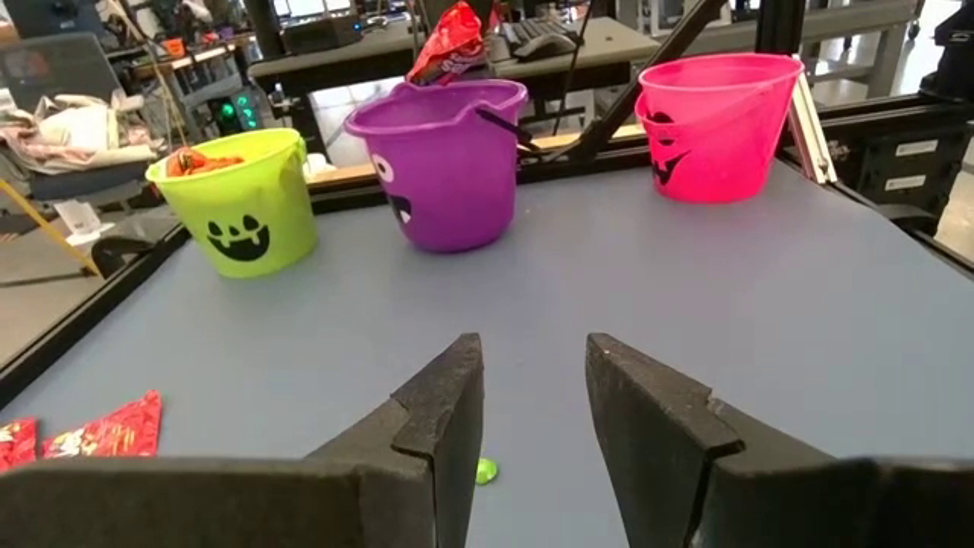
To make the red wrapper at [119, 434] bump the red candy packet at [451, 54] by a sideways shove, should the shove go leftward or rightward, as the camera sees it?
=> rightward
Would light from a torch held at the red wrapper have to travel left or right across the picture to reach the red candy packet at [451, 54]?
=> right
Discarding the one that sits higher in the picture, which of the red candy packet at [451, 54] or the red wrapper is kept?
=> the red wrapper
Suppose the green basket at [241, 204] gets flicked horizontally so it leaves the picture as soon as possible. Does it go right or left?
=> left
